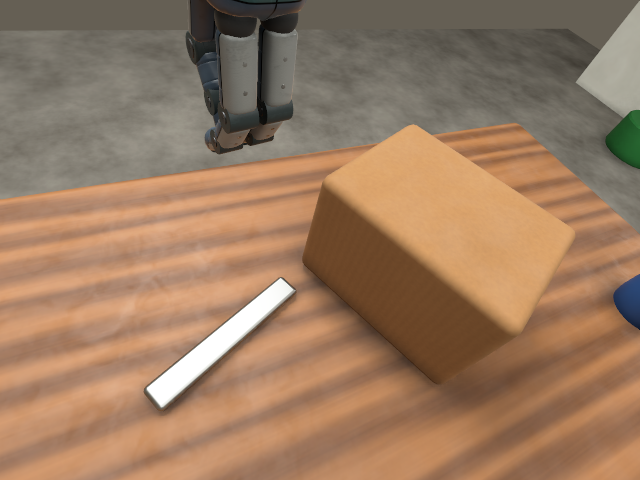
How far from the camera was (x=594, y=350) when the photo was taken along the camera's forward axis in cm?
56.4

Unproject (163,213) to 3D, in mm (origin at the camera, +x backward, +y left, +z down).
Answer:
(-565, 241, -41)

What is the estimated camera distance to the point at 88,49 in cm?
210.8

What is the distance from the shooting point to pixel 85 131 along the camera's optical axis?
5.626ft

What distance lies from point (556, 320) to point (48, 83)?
7.751ft

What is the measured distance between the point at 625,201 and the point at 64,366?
2822 mm

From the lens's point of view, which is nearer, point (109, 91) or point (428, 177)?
point (428, 177)

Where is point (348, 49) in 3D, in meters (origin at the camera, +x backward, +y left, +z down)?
(-2.730, -0.212, -1.416)

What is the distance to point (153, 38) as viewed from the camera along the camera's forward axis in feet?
7.577

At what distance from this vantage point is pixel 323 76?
2.427 m

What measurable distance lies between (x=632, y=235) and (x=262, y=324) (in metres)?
0.777

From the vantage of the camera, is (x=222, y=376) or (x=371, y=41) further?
(x=371, y=41)

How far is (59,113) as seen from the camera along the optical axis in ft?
5.752

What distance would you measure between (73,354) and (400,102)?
7.835 ft

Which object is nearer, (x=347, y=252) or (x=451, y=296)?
(x=451, y=296)

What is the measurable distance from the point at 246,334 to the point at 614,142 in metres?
3.059

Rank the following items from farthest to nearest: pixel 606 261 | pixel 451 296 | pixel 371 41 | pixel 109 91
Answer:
1. pixel 371 41
2. pixel 109 91
3. pixel 606 261
4. pixel 451 296

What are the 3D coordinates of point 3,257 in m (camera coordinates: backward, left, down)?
(-0.475, 0.409, 0.023)

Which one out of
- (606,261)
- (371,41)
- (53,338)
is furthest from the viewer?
(371,41)

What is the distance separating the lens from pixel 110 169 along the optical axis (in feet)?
5.270

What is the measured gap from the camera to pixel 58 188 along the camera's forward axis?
149.5 centimetres

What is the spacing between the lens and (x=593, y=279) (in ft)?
2.155

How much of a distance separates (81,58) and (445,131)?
7.077 ft
